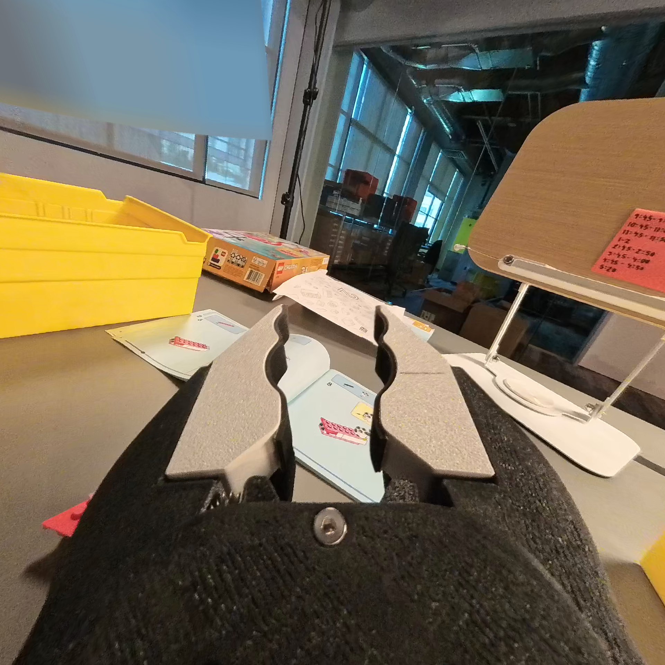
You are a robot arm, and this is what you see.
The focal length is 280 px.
- Depth of the grey table @ (x=72, y=414) from the viewer?
- 0.18 meters
- Which is nearer to the camera, would you say: point (x=322, y=72) or the open instruction booklet @ (x=334, y=414)?
- the open instruction booklet @ (x=334, y=414)
- I'd like the distance from the camera to point (x=595, y=324).
- 3.35 meters
- Are the camera and point (x=571, y=348) separated by more than 8 meters?
- nope
- What is the depth value of point (x=543, y=114)?
- 3.81 meters
- Is point (x=428, y=544) more than 0.029 meters from where the picture was taken?
- yep
- What depth does the camera see point (x=427, y=375) at?
- 0.09 meters
